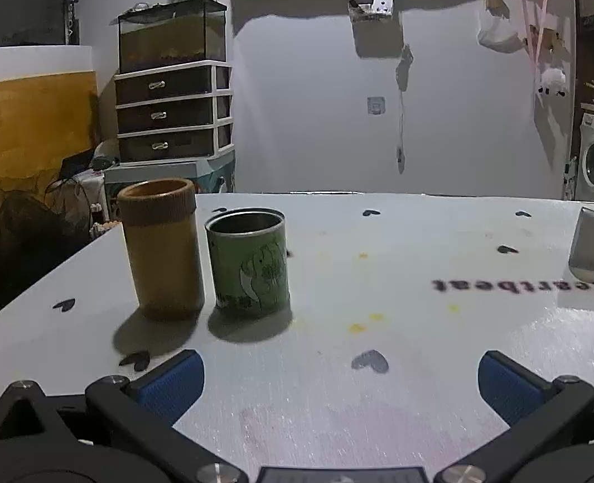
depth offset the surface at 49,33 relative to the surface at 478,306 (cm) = 79.4
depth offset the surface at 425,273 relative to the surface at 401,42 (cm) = -70.7
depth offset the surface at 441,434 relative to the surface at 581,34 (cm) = -226.8
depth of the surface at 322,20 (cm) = 115.6
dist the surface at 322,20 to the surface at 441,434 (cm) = 122.7
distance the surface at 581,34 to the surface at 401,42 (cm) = 263.4
